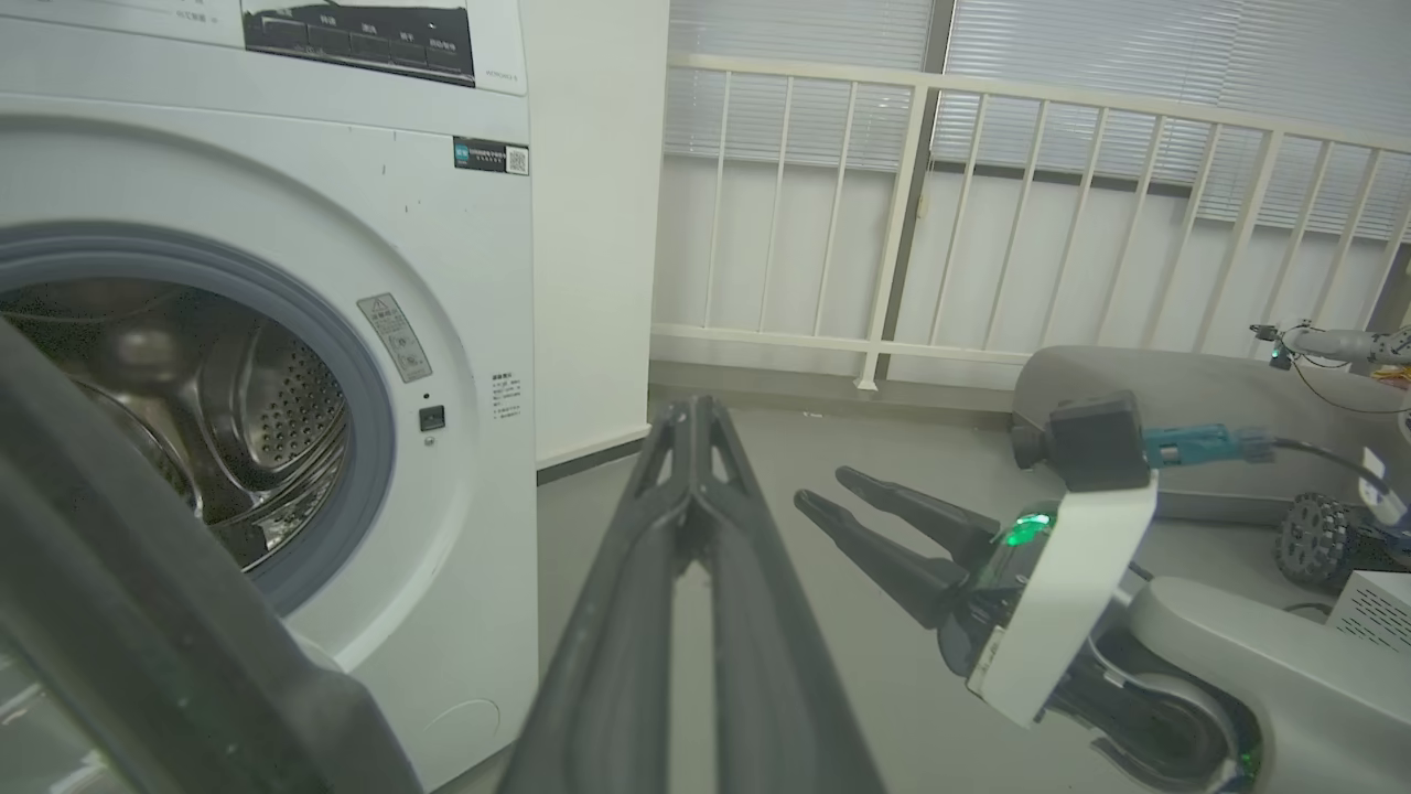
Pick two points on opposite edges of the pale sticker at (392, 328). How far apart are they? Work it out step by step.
Physical span ≈ 7.9 cm
Edges: (373, 297), (421, 377)
Span in pixels = sqrt((421 - 373)^2 + (377 - 297)^2) = 93 px
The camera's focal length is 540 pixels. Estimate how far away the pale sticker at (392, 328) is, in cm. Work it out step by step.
Distance = focal length * physical span / span in pixels = 540 * 7.9 / 93 = 45.9 cm
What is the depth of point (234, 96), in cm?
33.7
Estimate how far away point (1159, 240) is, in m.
1.722
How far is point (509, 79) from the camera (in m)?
0.453
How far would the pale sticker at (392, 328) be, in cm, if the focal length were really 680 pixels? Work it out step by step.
Distance = focal length * physical span / span in pixels = 680 * 7.9 / 93 = 57.8 cm
